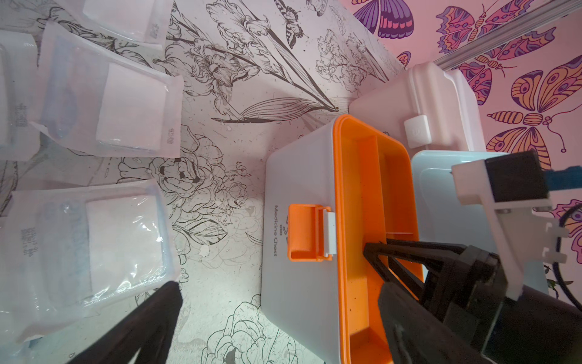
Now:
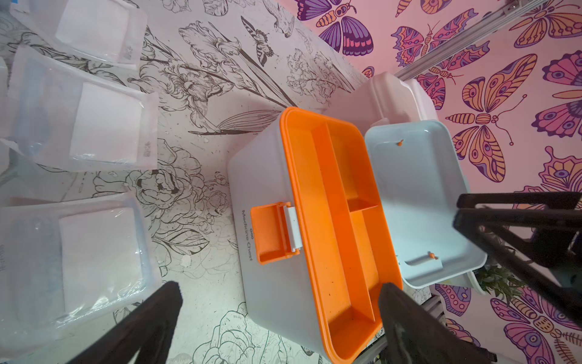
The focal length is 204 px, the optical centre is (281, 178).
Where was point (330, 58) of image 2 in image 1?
[364, 41]
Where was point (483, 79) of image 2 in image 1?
[540, 73]
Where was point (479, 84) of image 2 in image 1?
[534, 79]
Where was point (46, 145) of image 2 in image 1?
[74, 129]
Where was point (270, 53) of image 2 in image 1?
[300, 33]
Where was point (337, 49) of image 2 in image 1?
[372, 30]
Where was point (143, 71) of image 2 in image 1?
[169, 51]
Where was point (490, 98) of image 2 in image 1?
[545, 96]
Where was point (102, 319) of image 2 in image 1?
[125, 301]
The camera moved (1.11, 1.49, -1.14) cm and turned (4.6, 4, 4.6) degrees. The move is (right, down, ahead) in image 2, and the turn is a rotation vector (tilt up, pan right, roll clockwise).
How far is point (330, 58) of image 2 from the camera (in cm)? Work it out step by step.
In image 1: (364, 41)
Lens distortion: small, but non-square pixels can throw off triangulation
Depth ≈ 58.6 cm
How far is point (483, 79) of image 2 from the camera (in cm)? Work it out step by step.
In image 1: (540, 73)
Lens distortion: small, but non-square pixels can throw off triangulation
Depth ≈ 60.8 cm
